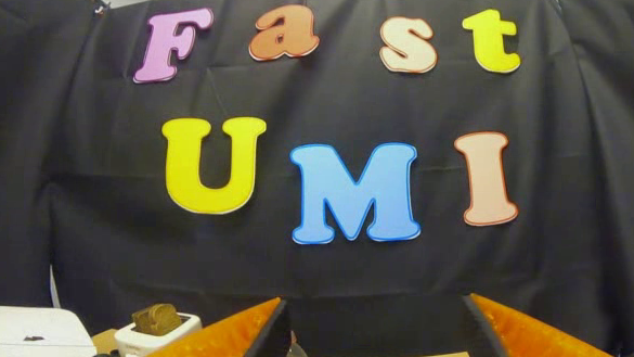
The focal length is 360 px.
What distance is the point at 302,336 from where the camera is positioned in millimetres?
966

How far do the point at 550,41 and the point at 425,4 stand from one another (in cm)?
51.3

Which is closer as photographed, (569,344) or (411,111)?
(569,344)

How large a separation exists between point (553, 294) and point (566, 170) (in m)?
0.44

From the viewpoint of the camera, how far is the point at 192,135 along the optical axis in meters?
1.07

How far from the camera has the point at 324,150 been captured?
3.447 ft

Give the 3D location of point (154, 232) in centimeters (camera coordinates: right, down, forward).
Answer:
(-53.2, 20.4, 102.8)

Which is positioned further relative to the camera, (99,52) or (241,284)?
(99,52)

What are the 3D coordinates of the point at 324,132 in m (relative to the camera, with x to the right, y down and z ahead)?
(0.022, -0.159, 1.063)

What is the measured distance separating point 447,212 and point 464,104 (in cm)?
40.0

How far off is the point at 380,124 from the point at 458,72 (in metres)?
0.35

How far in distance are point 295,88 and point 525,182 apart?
813mm

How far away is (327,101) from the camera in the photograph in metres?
1.08

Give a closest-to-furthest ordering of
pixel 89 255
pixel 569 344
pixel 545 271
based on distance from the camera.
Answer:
pixel 569 344
pixel 545 271
pixel 89 255

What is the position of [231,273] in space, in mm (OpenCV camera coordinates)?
(-270, 332, 1012)

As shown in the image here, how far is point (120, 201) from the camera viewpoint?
3.418ft

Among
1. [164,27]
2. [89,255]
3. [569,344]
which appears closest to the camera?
[569,344]

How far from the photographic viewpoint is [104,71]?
1159 millimetres

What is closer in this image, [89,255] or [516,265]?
[516,265]

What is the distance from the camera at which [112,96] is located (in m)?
1.13

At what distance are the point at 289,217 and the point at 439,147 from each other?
517mm

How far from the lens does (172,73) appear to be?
3.693 ft

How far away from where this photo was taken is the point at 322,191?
103.1cm
